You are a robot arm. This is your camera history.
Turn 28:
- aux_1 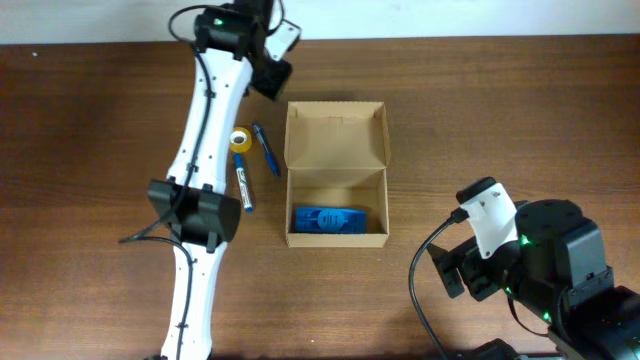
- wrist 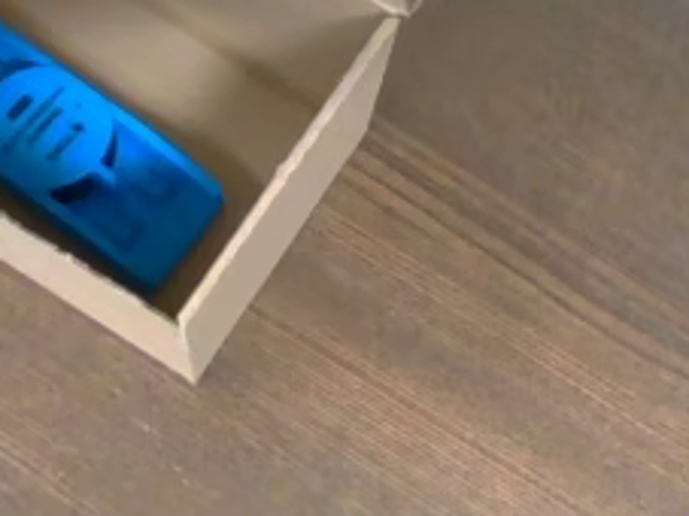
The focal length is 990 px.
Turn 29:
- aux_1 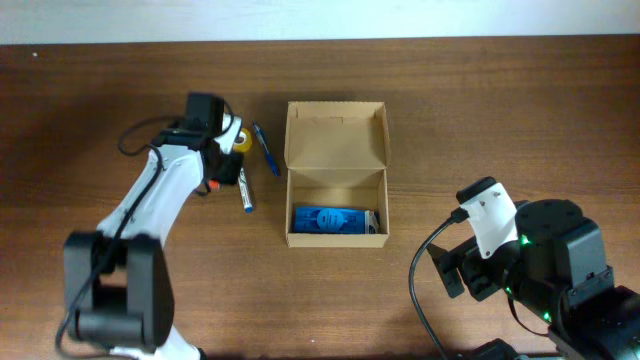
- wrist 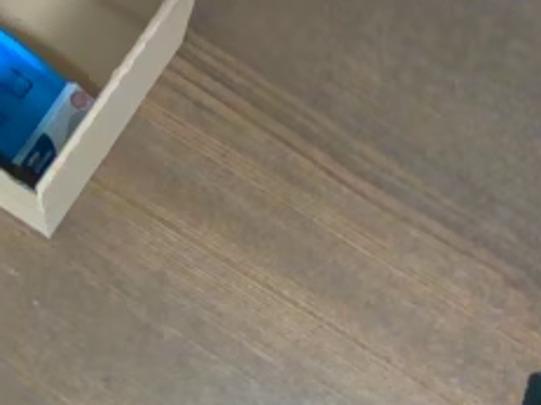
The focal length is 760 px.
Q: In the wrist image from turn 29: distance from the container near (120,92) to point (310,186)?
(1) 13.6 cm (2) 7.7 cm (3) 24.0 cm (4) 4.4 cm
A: 1
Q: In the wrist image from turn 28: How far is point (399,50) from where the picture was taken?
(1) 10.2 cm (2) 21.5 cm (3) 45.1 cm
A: 3
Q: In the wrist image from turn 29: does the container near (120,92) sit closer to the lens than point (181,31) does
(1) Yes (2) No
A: 1
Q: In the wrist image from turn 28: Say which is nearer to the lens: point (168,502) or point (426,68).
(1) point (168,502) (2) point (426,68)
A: 1
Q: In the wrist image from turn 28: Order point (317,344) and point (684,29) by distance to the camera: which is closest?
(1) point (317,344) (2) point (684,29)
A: 1
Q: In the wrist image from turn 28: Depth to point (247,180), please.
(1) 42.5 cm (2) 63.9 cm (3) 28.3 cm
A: 1
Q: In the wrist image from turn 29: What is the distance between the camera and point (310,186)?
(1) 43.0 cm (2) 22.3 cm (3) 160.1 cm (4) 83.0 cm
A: 1
